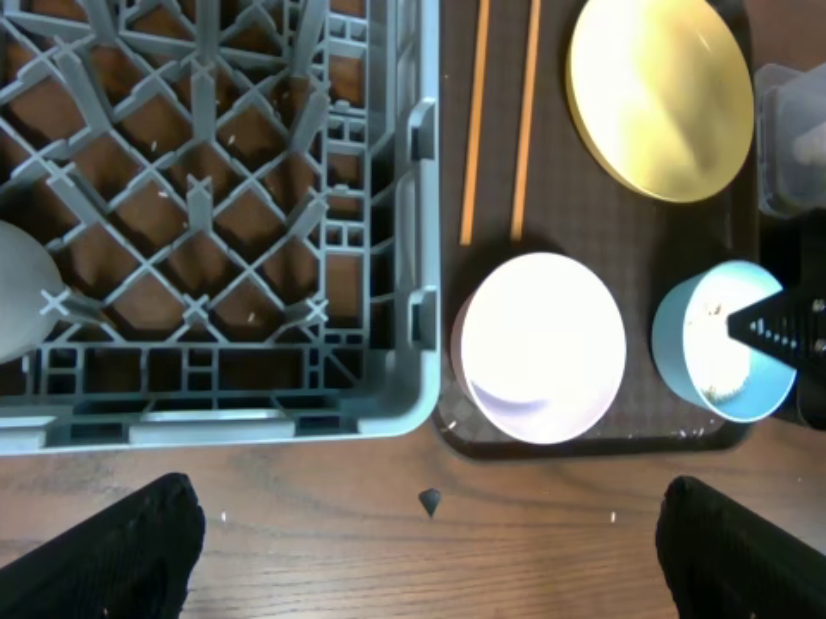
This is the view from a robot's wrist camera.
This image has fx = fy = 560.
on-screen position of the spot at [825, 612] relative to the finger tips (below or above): below
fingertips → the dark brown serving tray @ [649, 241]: 40.4 cm
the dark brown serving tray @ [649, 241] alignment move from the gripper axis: right by 18.1 cm and down by 7.4 cm
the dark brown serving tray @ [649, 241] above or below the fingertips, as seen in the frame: above
